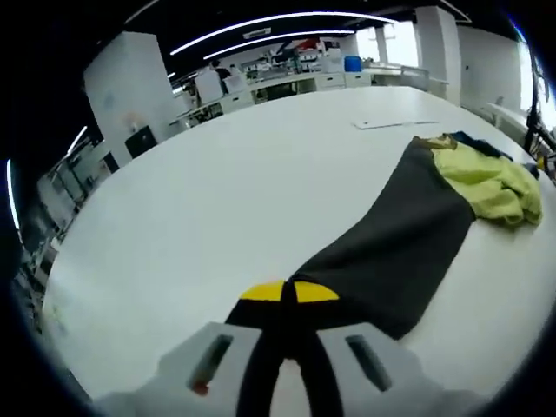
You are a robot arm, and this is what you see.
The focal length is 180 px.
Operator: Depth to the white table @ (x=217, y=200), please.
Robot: Depth: 28.9 cm.
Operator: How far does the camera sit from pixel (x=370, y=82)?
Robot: Pixel (x=370, y=82) sits about 187.4 cm away.
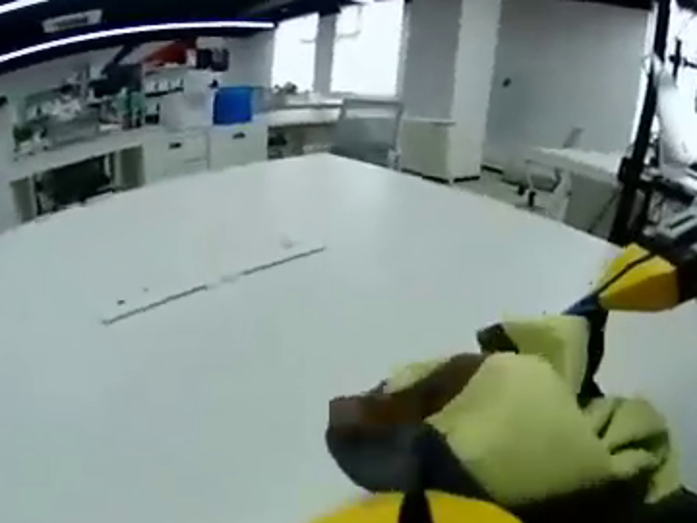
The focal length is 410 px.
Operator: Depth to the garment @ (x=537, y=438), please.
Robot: Depth: 13.1 cm.
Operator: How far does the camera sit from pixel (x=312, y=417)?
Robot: Pixel (x=312, y=417) sits about 27.0 cm away.
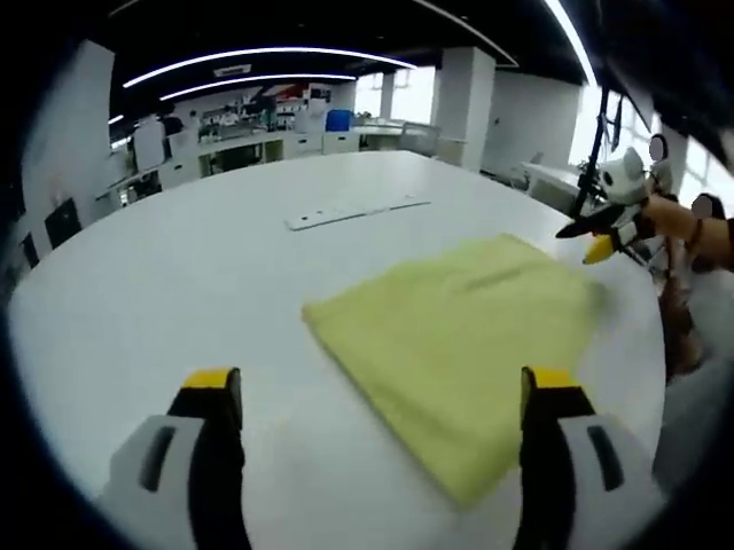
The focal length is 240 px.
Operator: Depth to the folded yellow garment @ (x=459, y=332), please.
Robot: Depth: 20.9 cm.
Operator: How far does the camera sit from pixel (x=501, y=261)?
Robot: Pixel (x=501, y=261) sits about 31.5 cm away.
